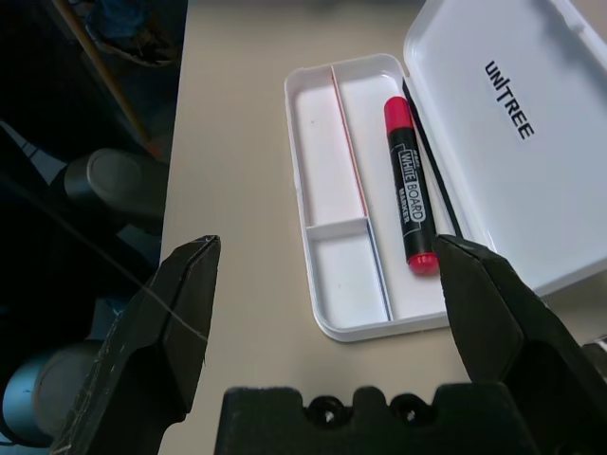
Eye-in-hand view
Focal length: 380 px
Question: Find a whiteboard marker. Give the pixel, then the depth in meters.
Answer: column 410, row 185, 0.214 m

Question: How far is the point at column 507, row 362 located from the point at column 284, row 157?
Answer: 0.203 m

